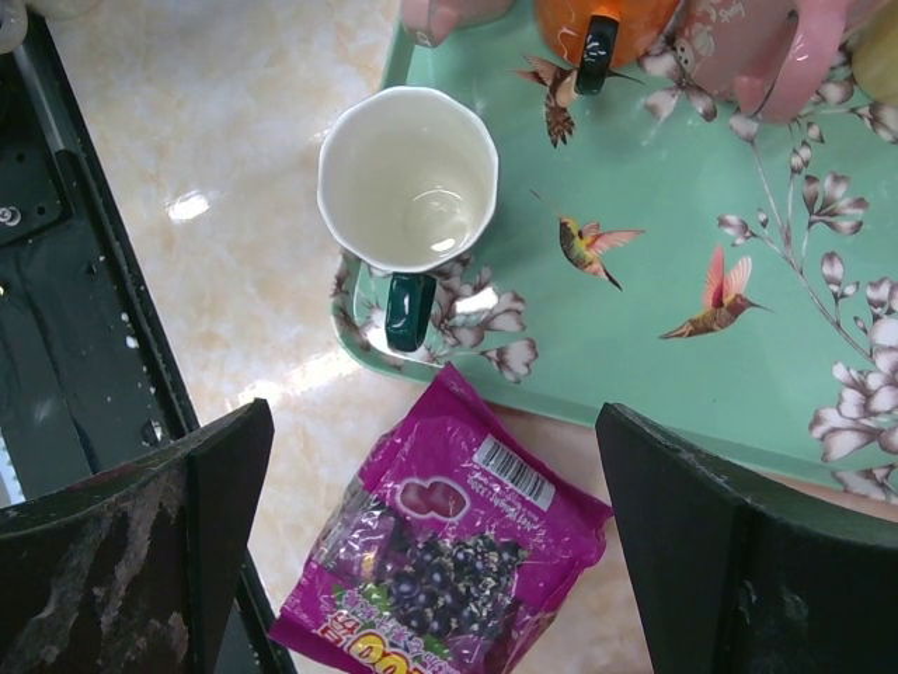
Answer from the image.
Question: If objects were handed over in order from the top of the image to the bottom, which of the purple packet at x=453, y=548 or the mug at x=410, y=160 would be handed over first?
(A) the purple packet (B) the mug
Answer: B

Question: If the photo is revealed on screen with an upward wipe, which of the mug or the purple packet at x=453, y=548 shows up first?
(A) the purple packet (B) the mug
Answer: A

